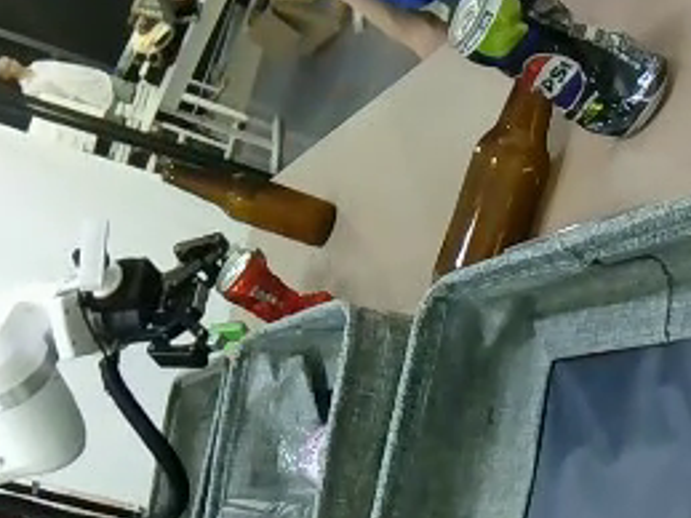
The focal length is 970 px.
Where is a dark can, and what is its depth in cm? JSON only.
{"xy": [513, 28], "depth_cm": 52.3}
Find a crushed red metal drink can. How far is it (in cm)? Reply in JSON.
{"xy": [246, 287], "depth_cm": 91.7}
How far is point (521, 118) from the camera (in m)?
0.64
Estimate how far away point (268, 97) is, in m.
5.06
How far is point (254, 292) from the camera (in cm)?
91.6
